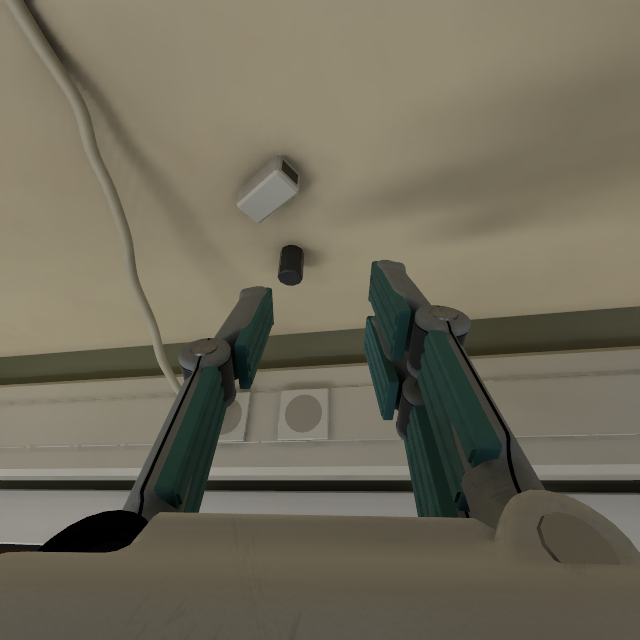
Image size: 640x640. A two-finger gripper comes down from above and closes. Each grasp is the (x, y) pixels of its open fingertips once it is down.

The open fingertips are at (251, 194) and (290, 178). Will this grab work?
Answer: No

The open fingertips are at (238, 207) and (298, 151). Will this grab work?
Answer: Yes

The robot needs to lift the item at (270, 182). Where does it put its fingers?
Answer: [[241, 159], [293, 207]]

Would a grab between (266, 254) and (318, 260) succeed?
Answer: Yes

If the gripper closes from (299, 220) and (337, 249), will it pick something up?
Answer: No

